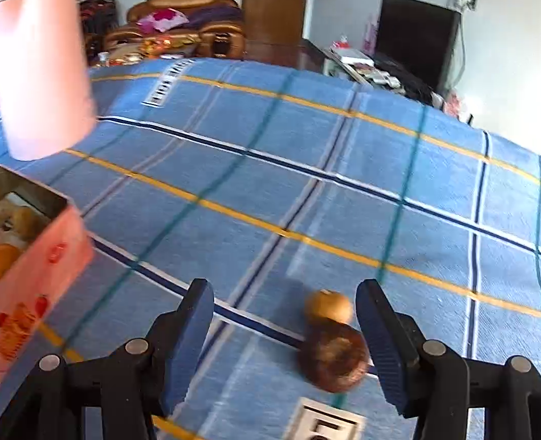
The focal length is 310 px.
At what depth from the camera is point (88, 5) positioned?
8.435 ft

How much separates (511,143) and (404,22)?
1591 millimetres

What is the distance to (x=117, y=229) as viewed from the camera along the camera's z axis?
0.226m

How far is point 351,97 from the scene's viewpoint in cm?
31.2

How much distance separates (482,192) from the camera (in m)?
0.256

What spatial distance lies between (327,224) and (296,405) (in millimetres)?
141

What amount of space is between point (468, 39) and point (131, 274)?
168.9 cm

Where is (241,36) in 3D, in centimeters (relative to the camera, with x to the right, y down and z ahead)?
(-31.7, -186.8, 280.3)

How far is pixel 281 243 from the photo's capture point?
228 millimetres

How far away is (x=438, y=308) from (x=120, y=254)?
0.753 ft

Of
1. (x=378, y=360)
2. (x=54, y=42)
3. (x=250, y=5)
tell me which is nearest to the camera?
(x=378, y=360)

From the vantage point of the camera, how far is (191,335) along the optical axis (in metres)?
0.089

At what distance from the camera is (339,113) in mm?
307

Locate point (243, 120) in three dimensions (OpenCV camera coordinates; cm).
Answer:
(-3.0, -10.6, 32.2)

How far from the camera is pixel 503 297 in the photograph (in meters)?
0.192

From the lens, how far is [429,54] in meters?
1.257

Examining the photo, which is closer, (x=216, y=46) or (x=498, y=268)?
(x=498, y=268)

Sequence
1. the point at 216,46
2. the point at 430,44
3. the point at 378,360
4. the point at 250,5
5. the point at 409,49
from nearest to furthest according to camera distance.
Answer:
the point at 378,360 → the point at 430,44 → the point at 409,49 → the point at 216,46 → the point at 250,5

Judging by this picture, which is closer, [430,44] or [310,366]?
[310,366]

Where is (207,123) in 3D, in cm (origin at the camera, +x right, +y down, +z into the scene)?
(-7.1, -10.6, 33.0)

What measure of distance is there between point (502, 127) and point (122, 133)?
4.661 feet

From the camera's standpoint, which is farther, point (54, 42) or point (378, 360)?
point (54, 42)

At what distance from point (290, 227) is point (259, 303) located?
0.072 meters
